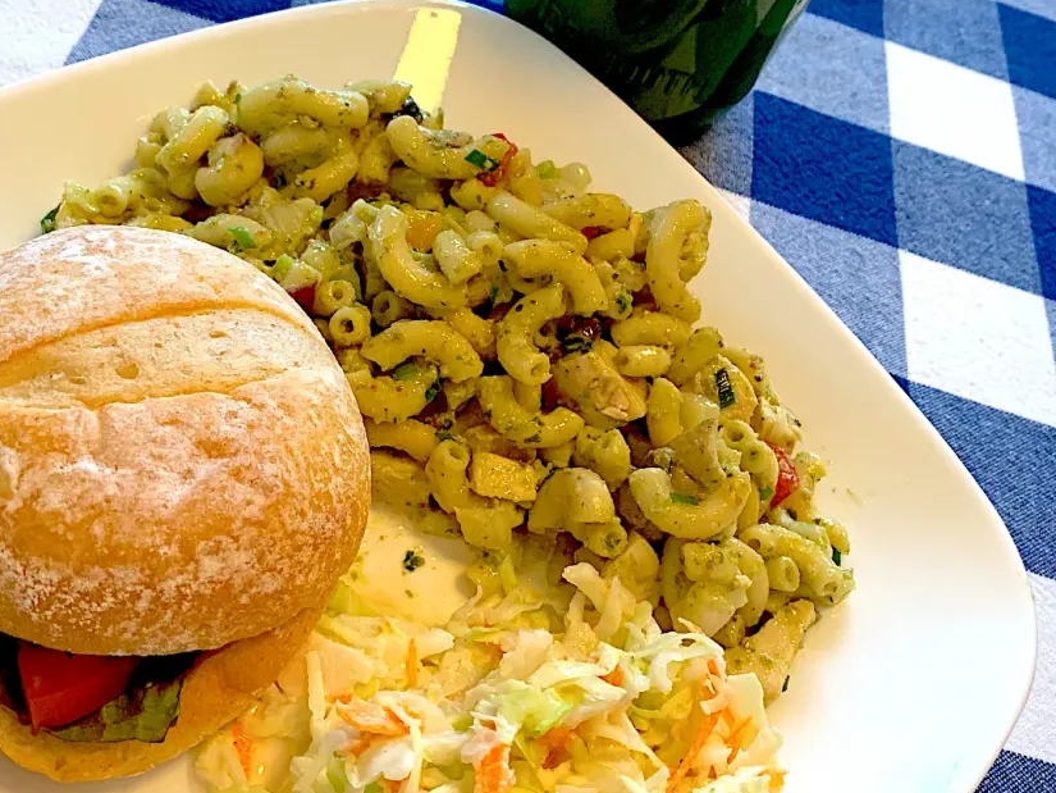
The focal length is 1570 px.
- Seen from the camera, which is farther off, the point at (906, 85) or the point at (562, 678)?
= point at (906, 85)
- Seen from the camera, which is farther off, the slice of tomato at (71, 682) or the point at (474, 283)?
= point at (474, 283)
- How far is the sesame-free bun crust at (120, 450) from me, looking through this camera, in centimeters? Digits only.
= 28.8
